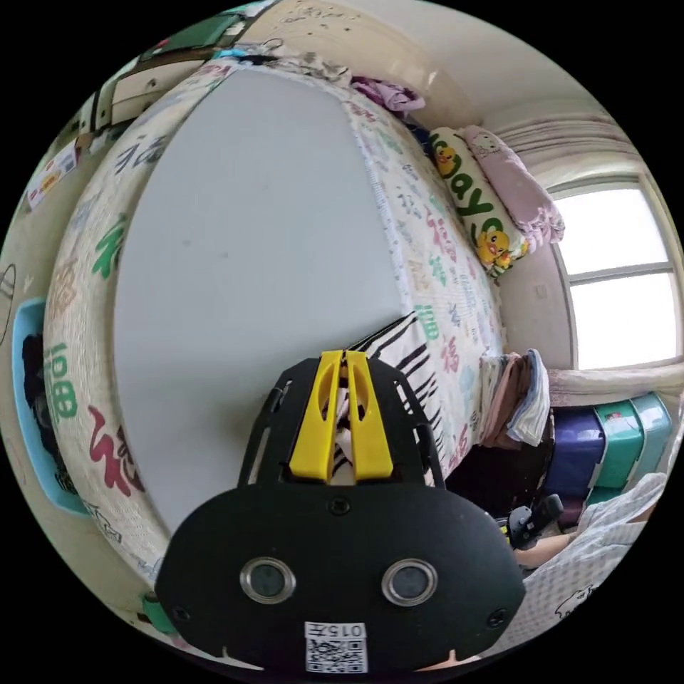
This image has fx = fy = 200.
### farther from camera: the surface at [335, 270] or the surface at [226, 233]?
The surface at [335, 270]

### Quick one: depth of the surface at [415, 246]?
Approx. 418 millimeters

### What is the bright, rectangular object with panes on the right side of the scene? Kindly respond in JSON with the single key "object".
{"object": "window"}

### Which is farther out, the surface at [305, 464] or the point near [249, 249]?
The point near [249, 249]

### please estimate depth for the surface at [261, 364]
Approx. 188 millimeters

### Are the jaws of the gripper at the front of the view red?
No, they are yellow.

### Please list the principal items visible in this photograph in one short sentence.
The photograph shows a black and yellow gripper, a bed with a patterned sheet, a grey board, pillows or bedding, folded clothes, a window, and plastic containers.

